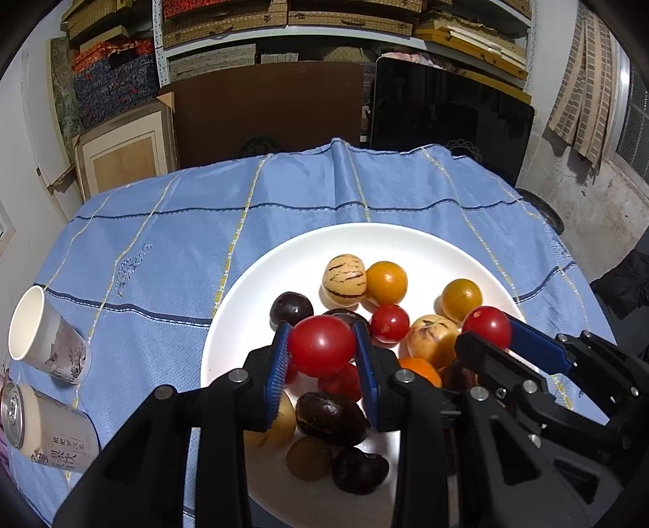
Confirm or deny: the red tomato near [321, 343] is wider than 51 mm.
No.

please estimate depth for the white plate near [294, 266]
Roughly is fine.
21 cm.

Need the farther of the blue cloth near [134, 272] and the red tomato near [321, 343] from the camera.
The blue cloth.

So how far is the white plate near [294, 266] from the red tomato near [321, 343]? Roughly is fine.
12 cm.

